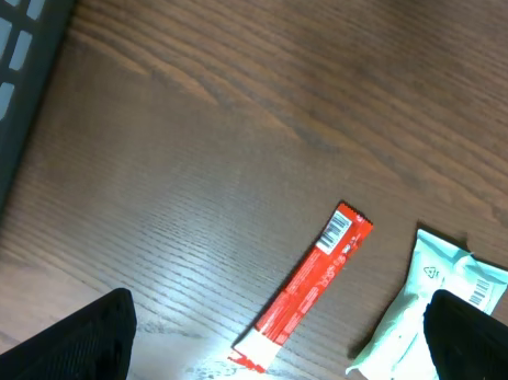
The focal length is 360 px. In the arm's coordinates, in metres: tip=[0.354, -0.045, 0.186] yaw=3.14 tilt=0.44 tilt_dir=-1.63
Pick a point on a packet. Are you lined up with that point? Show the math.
Packet: at (395, 359)
Where the gripper would land: (269, 221)
Offset right in the picture ≈ 0.097 m
Offset up in the picture ≈ -0.103 m
Picture right, in the arm's axes = (cos(yaw), sin(yaw)) = (cos(3.14), sin(3.14)) = (-1.000, 0.002)
Picture up, in the arm's axes = (-sin(yaw), cos(yaw)) = (-0.002, -1.000)
Move = offset right × picture right + offset up × picture up = 0.097 × (-1.000, 0.002) + (-0.103) × (-0.002, -1.000) = (-0.097, 0.103) m
Target = tip + move = (0.354, -0.045) + (-0.097, 0.103) = (0.257, 0.058) m
Distance to move = √((-0.097)² + 0.103²) = 0.141 m
Lined up (within 0.02 m)? 0.141 ≥ 0.02, so no
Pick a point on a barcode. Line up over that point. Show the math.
Barcode: at (338, 226)
Where the gripper would land: (269, 221)
Offset right in the picture ≈ 0.054 m
Offset up in the picture ≈ -0.002 m
Picture right, in the arm's axes = (cos(yaw), sin(yaw)) = (cos(3.14), sin(3.14)) = (-1.000, 0.002)
Picture up, in the arm's axes = (-sin(yaw), cos(yaw)) = (-0.002, -1.000)
Move = offset right × picture right + offset up × picture up = 0.054 × (-1.000, 0.002) + (-0.002) × (-0.002, -1.000) = (-0.054, 0.002) m
Target = tip + move = (0.354, -0.045) + (-0.054, 0.002) = (0.300, -0.043) m
Distance to move = √((-0.054)² + 0.002²) = 0.054 m
Lined up already (within 0.02 m)? 0.054 ≥ 0.02, so no
